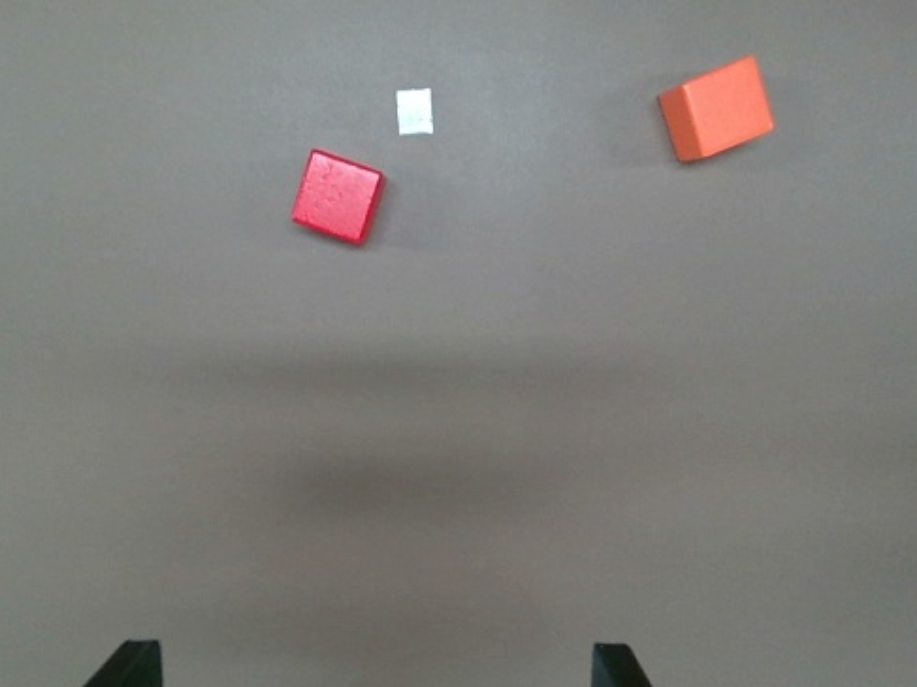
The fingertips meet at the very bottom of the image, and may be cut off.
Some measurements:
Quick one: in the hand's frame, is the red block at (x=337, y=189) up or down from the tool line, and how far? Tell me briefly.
It's 6.4 in up in the gripper's frame.
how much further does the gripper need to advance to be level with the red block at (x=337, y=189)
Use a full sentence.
The along-axis distance from the fingertips to the red block at (x=337, y=189) works out to 13.2 in.
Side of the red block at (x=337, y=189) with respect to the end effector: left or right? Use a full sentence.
Relative to my fingers, the red block at (x=337, y=189) is on my left.
